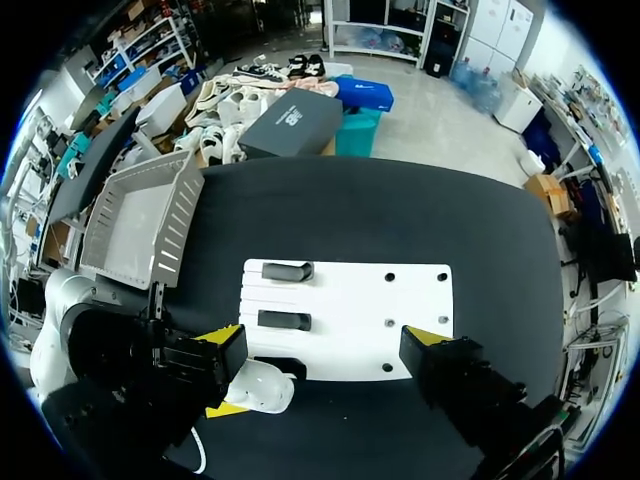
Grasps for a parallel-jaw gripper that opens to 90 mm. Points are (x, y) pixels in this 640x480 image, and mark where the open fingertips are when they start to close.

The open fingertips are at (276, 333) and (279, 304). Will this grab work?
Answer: Yes

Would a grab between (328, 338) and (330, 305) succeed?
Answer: No

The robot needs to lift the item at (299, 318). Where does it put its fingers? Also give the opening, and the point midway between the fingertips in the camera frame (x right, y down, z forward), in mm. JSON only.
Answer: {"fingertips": [[286, 335], [288, 303]], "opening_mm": 42, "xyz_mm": [-47, 87, 254]}

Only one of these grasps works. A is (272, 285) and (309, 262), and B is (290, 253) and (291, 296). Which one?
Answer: B

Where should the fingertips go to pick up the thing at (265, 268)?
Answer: [[289, 290], [291, 258]]

